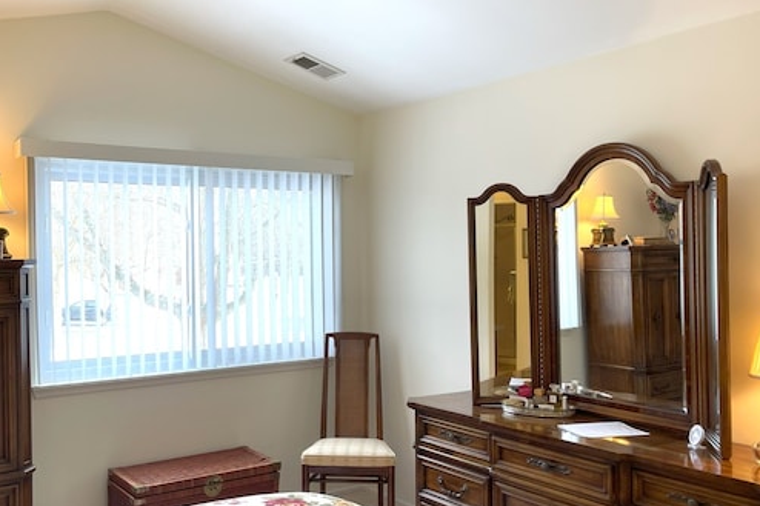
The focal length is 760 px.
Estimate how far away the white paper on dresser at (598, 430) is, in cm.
292.4
